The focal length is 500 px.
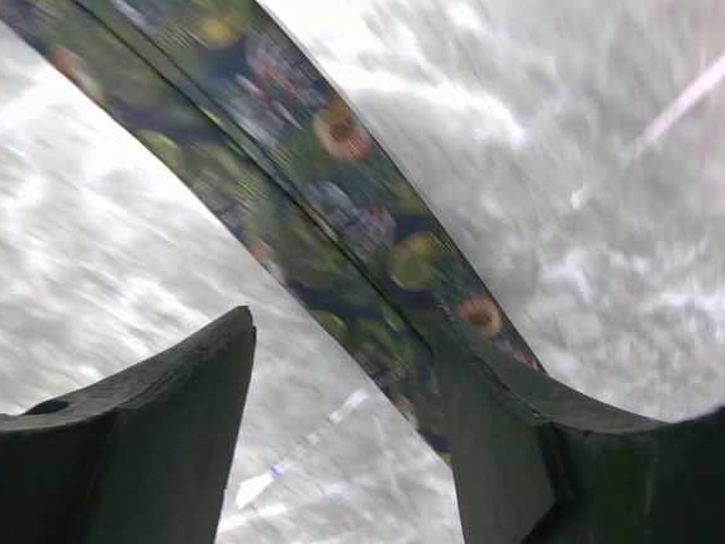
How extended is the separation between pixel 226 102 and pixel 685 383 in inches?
9.14

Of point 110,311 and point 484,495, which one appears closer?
point 484,495

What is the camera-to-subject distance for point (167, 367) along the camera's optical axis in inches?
3.80

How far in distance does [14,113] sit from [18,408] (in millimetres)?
127

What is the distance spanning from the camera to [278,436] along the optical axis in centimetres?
22.8

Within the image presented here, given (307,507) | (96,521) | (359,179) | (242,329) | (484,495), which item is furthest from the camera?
(307,507)

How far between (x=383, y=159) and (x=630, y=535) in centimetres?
15.5

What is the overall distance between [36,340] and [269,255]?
0.108 meters

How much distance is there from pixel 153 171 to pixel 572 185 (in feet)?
0.528

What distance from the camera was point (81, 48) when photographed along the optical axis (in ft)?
0.551

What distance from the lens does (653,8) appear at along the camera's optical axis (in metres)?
0.174

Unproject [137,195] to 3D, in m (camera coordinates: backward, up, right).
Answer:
(-0.188, 0.029, -0.086)

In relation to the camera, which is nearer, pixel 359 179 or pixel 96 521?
pixel 96 521

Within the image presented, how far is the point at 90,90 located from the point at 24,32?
27 mm

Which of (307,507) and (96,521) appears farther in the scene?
(307,507)

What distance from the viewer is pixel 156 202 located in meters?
0.189

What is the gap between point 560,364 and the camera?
0.222 meters

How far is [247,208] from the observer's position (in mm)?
185

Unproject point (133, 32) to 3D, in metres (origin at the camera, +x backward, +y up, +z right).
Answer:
(-0.166, 0.082, -0.078)

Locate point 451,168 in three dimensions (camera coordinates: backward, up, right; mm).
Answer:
(-190, 40, 34)

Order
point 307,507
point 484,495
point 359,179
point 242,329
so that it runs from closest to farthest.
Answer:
1. point 484,495
2. point 242,329
3. point 359,179
4. point 307,507

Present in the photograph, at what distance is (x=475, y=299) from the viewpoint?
0.656 ft

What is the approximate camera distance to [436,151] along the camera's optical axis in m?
0.187
